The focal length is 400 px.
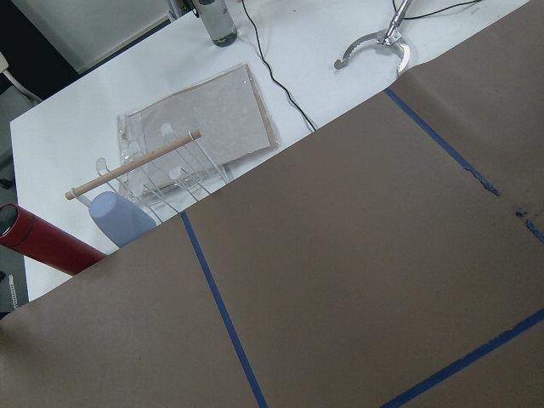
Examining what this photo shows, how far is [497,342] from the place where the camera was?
451 mm

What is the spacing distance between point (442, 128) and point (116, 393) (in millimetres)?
610

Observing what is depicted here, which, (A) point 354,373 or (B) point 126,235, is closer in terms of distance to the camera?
(A) point 354,373

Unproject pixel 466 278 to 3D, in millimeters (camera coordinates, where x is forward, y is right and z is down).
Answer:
(492, 241, 90)

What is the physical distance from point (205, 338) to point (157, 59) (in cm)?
79.7

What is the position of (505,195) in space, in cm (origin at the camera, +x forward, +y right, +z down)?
(52.6, 31.0, -1.5)

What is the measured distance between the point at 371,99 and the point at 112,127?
645mm

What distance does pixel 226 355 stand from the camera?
1.753 ft

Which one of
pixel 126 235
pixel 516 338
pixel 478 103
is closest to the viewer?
pixel 516 338

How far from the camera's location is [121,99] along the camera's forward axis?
3.364 feet

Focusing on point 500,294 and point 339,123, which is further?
point 339,123

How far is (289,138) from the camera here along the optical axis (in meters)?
0.808

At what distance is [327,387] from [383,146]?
1.169ft

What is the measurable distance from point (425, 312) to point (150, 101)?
80.2 cm

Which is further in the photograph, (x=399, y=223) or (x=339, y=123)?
(x=339, y=123)

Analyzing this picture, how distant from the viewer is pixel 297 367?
0.501 m

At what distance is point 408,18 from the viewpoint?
876 mm

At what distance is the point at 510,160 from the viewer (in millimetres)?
546

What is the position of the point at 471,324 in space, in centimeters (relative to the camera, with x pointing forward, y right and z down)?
(46.7, 23.5, 14.0)

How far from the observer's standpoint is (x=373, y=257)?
0.538 meters

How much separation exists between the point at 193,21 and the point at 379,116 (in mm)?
705

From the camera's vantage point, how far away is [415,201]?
0.558m

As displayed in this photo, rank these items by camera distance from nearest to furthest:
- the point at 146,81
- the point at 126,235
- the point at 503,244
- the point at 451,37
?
the point at 503,244
the point at 126,235
the point at 451,37
the point at 146,81
